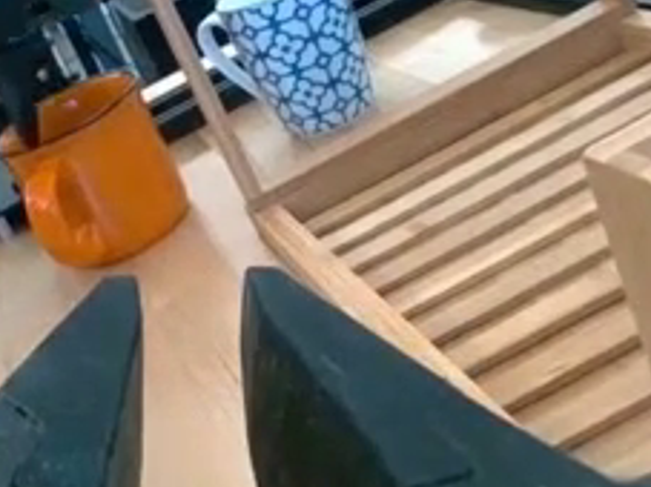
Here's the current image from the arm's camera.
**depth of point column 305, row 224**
Depth: 0.557 meters.

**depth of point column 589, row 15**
Depth: 0.599 meters.

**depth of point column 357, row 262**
Depth: 0.494 meters.

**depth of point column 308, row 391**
Depth: 0.084 meters.

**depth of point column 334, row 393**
Depth: 0.079 meters.

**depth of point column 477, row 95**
Depth: 0.583 meters.

